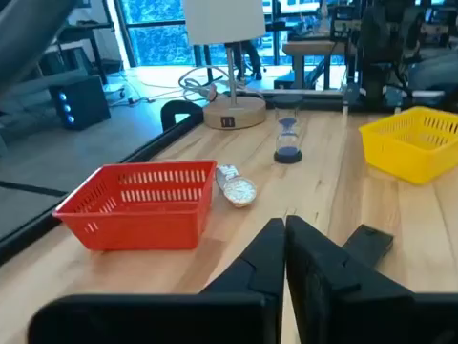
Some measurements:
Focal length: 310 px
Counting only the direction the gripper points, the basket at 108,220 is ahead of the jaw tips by 0.170 m.
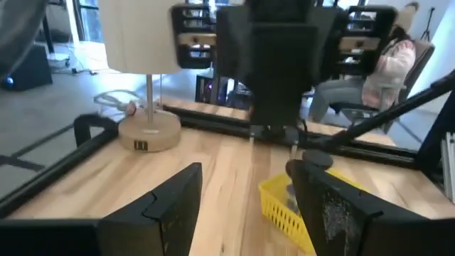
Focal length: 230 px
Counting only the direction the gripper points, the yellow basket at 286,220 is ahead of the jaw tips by 0.163 m.
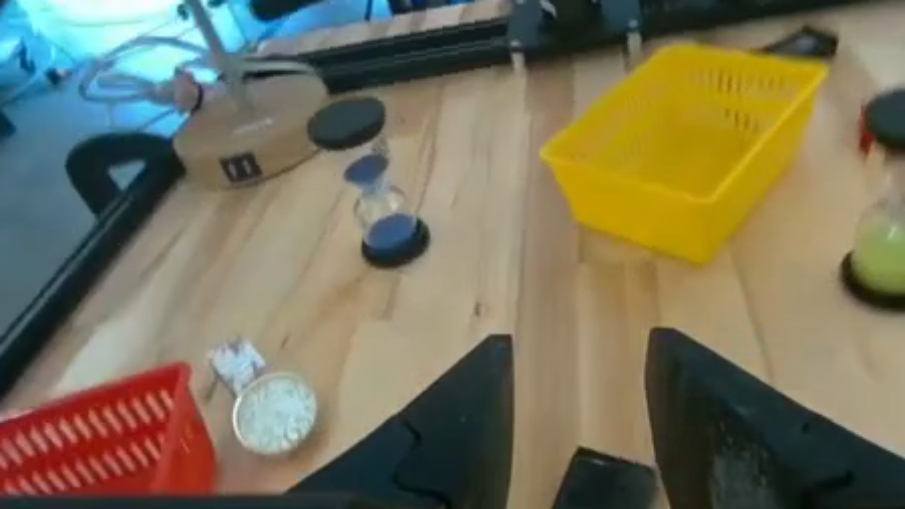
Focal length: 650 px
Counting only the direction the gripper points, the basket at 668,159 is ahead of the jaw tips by 0.345 m.
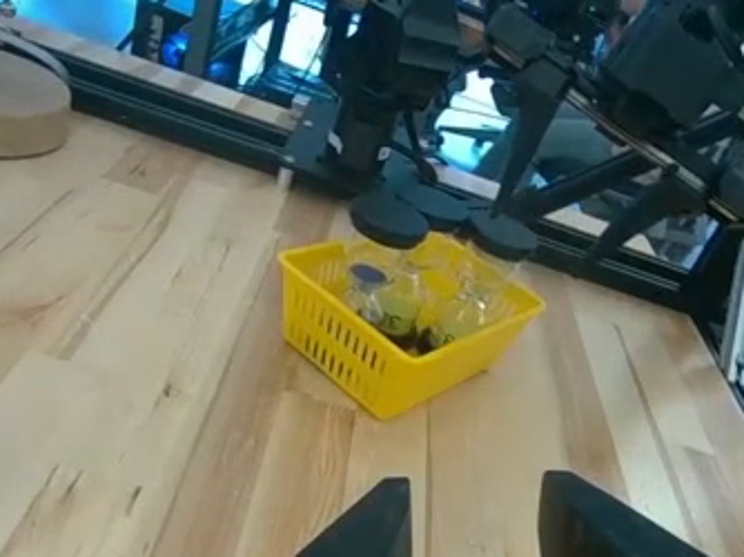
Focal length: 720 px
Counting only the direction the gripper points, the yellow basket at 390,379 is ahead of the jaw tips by 0.274 m.
